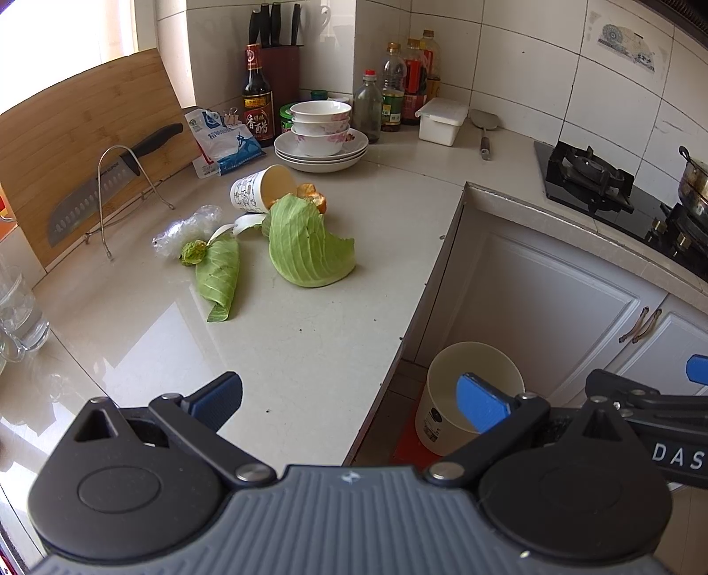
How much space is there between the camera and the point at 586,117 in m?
0.751

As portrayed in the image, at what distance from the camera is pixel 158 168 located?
46.2 centimetres

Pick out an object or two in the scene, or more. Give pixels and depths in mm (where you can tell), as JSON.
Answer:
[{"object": "large cabbage leaf", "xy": [305, 241], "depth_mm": 346}, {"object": "rolled cabbage leaf", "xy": [219, 276], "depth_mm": 348}, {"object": "cleaver", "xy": [105, 186], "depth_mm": 379}, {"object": "bin", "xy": [451, 380]}, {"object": "white box", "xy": [442, 120], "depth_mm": 672}, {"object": "knife block", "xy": [277, 58], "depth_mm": 582}]

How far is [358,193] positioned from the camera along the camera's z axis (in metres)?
0.534

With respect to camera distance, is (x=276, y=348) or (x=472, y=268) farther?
(x=472, y=268)

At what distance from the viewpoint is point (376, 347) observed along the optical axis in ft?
1.075

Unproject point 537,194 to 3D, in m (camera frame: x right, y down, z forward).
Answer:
(0.394, -0.216, 0.593)

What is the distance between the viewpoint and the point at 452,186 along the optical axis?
573 millimetres

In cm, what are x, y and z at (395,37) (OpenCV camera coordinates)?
(13.0, -75.2, 73.2)

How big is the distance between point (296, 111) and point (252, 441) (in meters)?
0.554

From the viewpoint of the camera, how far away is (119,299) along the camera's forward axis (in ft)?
1.160

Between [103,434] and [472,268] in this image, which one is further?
[472,268]

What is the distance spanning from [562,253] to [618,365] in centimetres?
46.2

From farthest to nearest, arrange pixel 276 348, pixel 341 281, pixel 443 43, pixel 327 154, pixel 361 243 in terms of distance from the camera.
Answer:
pixel 443 43 → pixel 327 154 → pixel 361 243 → pixel 341 281 → pixel 276 348

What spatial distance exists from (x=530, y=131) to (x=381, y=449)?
46.65 inches

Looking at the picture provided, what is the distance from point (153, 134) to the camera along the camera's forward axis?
42.4cm

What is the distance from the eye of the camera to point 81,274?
1.260 ft

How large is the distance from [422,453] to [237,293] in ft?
2.307
